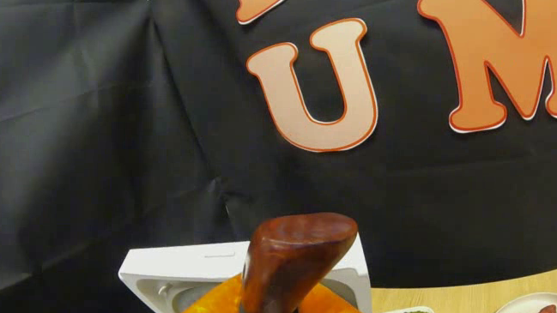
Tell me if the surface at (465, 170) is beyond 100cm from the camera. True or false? False
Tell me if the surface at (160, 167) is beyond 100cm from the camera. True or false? False
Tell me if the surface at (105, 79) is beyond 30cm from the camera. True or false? True
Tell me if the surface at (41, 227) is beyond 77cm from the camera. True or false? False
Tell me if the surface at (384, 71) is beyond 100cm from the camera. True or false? False
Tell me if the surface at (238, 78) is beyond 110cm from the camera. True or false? False
